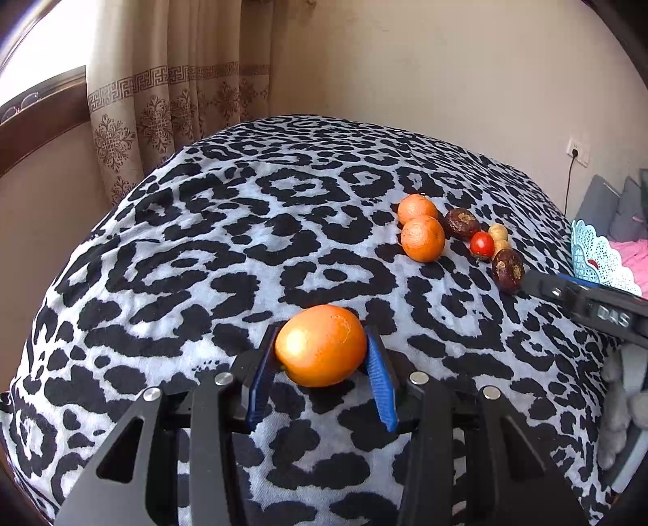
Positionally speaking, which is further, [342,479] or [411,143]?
[411,143]

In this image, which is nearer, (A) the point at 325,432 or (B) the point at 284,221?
(A) the point at 325,432

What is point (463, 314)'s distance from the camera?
0.164m

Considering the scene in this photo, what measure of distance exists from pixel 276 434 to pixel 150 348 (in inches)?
3.53

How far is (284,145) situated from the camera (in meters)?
0.342

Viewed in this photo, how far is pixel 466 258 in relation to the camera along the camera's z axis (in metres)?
0.212

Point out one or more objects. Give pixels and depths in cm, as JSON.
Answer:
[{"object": "orange", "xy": [320, 345], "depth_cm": 9.7}]

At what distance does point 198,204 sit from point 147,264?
88 millimetres

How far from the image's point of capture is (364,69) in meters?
0.782

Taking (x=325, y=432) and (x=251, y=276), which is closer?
(x=325, y=432)

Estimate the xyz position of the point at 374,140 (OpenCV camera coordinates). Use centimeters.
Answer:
(9.8, -23.5, 41.1)

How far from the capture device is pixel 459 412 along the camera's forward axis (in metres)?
0.060

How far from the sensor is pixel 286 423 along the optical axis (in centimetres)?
10.5

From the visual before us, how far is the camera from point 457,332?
0.501ft

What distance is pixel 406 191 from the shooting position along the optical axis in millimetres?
284

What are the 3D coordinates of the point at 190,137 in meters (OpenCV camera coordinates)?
(-0.355, -0.354, 0.546)

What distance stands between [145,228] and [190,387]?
159mm

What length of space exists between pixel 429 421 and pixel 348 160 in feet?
1.070
